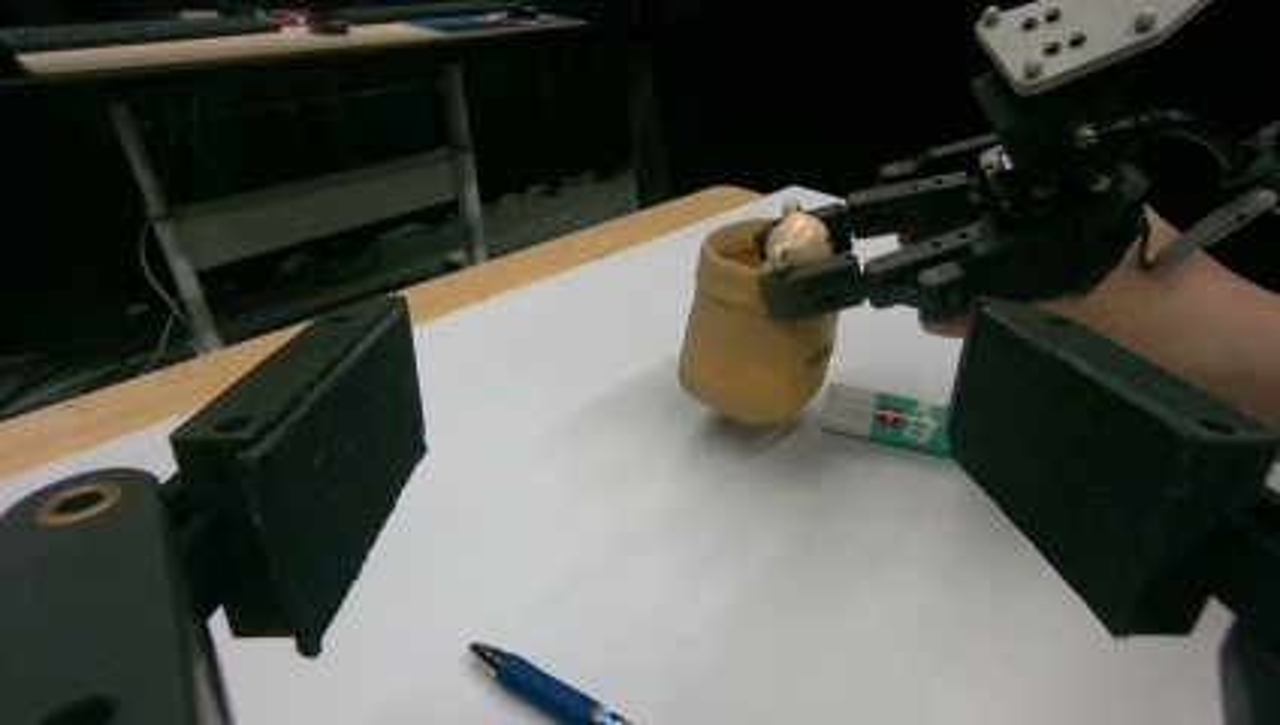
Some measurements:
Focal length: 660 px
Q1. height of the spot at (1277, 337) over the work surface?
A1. 10.8cm

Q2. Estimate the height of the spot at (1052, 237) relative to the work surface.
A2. 14.0cm

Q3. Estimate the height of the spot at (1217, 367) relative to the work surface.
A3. 9.6cm

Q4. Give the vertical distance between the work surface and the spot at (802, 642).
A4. 0.0cm

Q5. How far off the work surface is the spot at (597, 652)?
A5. 0.0cm

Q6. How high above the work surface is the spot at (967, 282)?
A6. 12.2cm

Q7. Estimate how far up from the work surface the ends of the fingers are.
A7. 17.2cm

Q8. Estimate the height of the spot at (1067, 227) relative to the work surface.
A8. 14.3cm

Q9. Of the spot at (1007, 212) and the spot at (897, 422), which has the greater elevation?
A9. the spot at (1007, 212)

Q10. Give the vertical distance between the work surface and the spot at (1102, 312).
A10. 11.0cm

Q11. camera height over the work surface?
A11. 22.6cm

